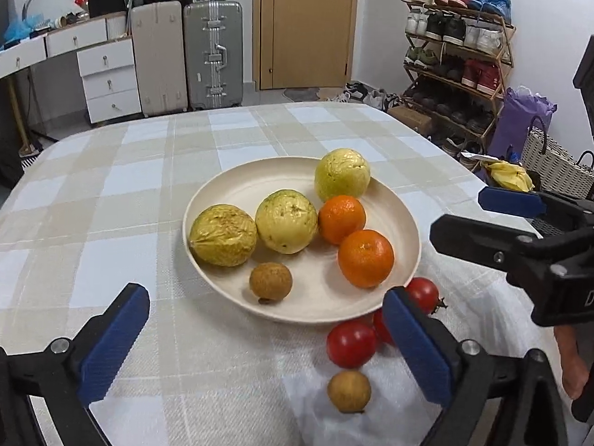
A vertical partition drawn in the image halfway between the small brown fruit @ (271, 280) and the orange @ (365, 253) splits the picture in two. Which part holds the orange @ (365, 253): right or left?
(A) left
(B) right
B
A bar sliding in from the right side of the image would reach which one last, the small brown fruit @ (271, 280) or the orange @ (365, 253)?
(A) the small brown fruit
(B) the orange
A
